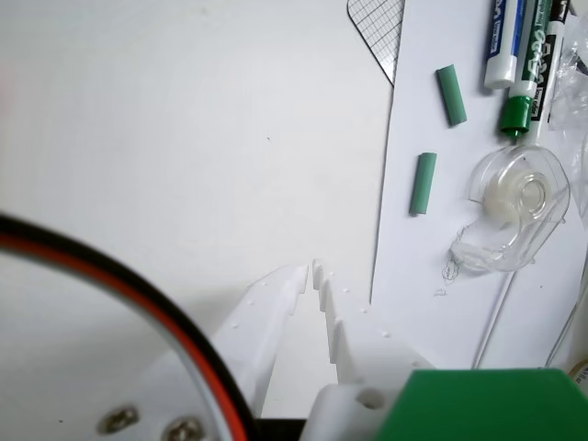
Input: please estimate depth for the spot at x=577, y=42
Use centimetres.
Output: It's roughly 24.0 centimetres from the lens.
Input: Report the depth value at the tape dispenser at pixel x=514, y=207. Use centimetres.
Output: About 22.5 centimetres.
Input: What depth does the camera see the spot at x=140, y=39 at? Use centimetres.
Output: It's about 17.0 centimetres away.
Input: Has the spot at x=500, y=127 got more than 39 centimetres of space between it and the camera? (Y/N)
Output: N
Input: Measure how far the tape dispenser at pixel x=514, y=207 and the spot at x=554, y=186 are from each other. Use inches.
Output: About 1.5 inches apart.
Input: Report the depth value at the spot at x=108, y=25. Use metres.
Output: 0.165 metres from the camera.
